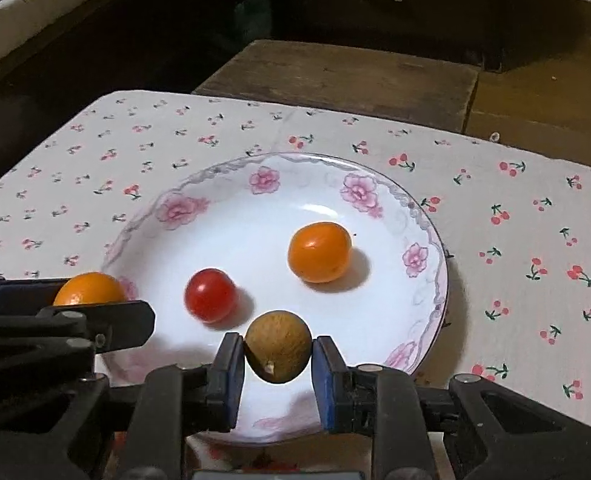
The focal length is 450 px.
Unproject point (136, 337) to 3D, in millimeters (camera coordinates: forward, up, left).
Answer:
(171, -39, 64)

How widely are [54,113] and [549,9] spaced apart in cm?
131.9

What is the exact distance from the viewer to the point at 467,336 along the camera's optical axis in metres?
0.23

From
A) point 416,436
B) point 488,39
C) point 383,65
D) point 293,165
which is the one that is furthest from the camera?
point 488,39

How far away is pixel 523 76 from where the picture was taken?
3.042 feet

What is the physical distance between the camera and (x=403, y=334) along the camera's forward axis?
0.21m

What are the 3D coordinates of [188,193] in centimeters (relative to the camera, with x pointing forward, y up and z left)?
(28.7, 3.1, 6.9)

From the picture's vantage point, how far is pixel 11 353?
93mm

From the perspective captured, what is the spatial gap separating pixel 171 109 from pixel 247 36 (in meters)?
0.62

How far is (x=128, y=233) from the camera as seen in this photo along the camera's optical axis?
261 mm

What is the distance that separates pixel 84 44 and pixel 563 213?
582mm

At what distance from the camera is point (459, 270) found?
257 millimetres

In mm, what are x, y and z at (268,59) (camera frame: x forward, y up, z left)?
(498, 211, 30)

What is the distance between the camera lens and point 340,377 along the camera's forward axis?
10.7 centimetres

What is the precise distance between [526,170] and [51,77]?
1.738ft

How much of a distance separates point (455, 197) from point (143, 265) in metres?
0.21

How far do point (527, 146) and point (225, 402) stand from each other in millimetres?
833

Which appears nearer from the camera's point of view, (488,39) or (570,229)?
(570,229)

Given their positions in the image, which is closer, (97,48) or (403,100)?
(403,100)

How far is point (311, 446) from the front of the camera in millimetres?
198

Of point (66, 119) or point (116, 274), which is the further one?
point (66, 119)

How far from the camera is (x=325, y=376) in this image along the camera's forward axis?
4.49 inches

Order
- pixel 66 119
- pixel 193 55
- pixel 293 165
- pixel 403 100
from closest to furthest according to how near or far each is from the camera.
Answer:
1. pixel 293 165
2. pixel 403 100
3. pixel 66 119
4. pixel 193 55
